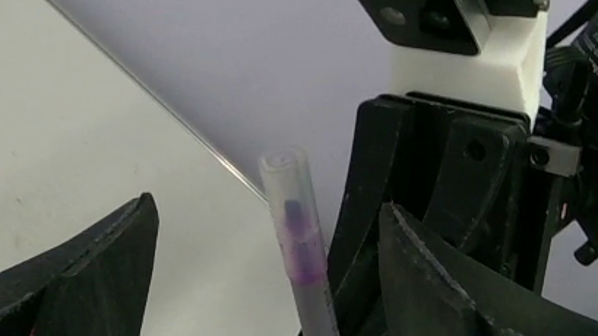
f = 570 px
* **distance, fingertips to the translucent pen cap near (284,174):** 12 millimetres
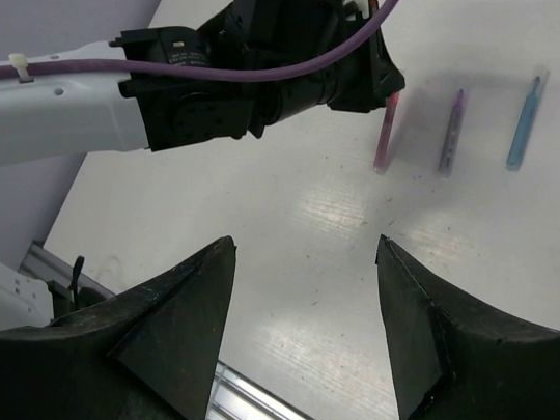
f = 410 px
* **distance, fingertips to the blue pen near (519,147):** 344 millimetres
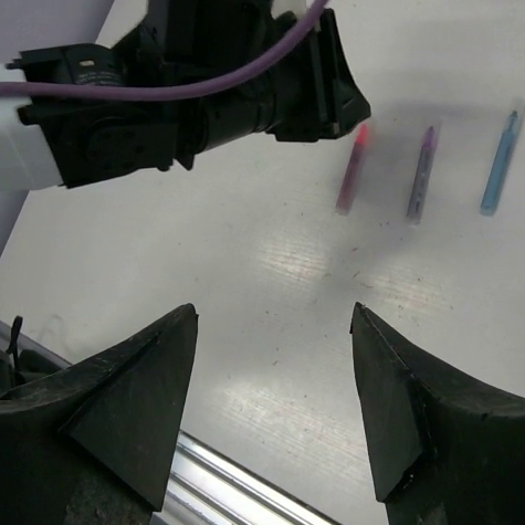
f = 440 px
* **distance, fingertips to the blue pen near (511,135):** 369 millimetres
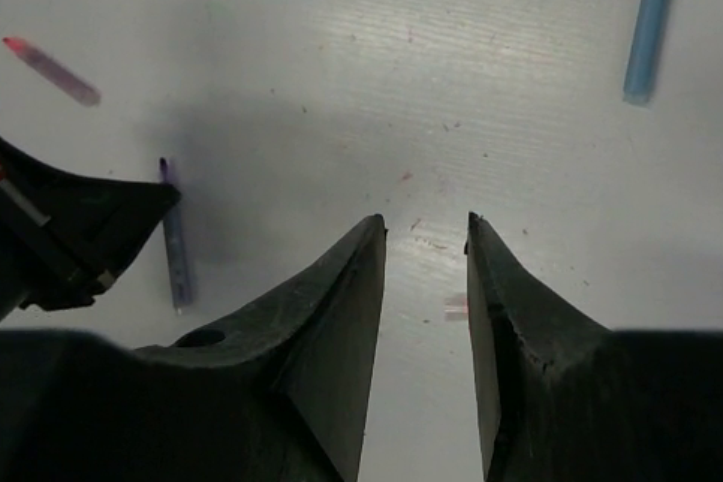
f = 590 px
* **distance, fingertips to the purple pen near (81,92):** 389 millimetres
